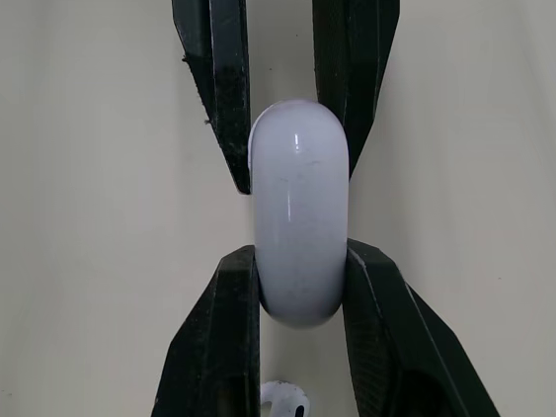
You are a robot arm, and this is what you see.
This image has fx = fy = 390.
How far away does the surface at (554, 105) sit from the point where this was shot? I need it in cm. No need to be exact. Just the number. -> 19
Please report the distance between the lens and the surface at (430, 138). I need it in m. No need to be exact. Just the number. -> 0.18
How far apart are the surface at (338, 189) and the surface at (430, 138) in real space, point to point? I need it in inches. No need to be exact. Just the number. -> 5
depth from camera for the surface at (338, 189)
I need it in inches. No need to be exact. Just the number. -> 3
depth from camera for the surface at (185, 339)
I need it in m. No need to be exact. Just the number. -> 0.07
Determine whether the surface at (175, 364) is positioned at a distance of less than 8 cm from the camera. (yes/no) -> yes
